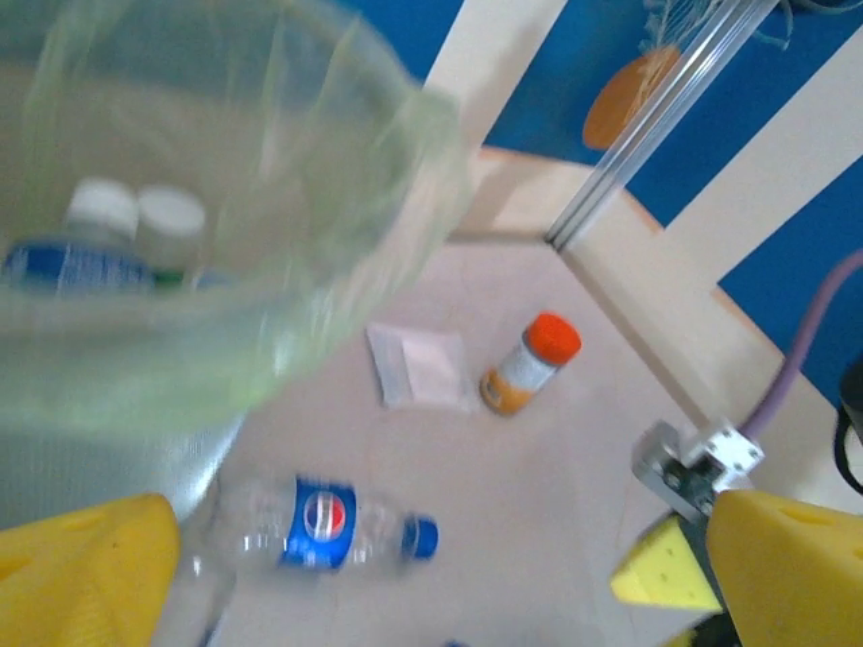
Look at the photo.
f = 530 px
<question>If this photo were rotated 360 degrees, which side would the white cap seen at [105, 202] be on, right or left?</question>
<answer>left</answer>
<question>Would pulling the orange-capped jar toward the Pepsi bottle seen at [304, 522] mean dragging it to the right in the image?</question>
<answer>no</answer>
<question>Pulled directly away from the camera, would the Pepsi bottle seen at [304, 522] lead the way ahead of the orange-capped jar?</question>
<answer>no</answer>
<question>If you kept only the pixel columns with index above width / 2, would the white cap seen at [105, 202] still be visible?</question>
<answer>no</answer>
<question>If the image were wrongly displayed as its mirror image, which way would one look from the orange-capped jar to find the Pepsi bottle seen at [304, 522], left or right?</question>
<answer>right</answer>
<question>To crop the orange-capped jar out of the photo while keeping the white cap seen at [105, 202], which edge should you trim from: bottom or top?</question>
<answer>bottom</answer>
